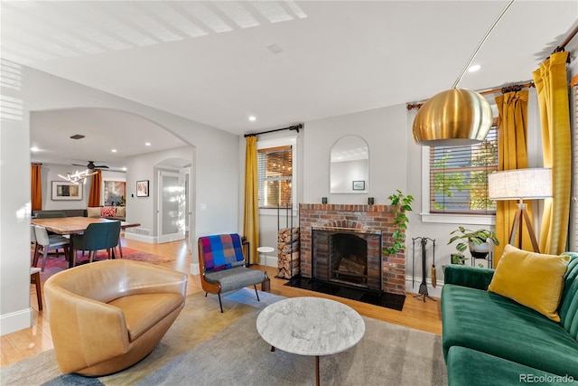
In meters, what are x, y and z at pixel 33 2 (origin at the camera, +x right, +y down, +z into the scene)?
(-1.69, -1.27, 1.60)

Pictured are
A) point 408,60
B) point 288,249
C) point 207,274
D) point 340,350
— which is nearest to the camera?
point 340,350

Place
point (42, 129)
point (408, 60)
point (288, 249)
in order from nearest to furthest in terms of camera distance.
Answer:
1. point (408, 60)
2. point (288, 249)
3. point (42, 129)

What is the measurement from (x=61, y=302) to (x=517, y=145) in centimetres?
438

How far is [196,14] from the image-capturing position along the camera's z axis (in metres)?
1.73

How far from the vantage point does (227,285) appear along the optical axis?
8.89ft

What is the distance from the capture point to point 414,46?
2078 millimetres

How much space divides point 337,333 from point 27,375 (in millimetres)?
2267

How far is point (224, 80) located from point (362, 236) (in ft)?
8.96

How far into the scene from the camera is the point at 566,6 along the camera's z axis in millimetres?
1649

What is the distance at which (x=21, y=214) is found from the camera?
2.40m

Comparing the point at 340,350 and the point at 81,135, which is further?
the point at 81,135

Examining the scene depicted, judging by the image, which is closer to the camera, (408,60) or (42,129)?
(408,60)

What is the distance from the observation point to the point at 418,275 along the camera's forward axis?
3.30m

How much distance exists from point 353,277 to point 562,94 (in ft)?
9.84

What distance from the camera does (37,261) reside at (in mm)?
4449

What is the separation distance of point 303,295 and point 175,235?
5399 millimetres

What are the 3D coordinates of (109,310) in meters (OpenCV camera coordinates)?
(-1.15, 0.75, 1.54)

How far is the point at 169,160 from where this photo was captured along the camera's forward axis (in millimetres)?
6492

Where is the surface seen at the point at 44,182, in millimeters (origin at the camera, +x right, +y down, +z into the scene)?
(-8550, -379, 8422)

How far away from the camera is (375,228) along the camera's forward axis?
3410 millimetres

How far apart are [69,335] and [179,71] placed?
241 centimetres

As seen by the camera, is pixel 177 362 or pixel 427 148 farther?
pixel 427 148
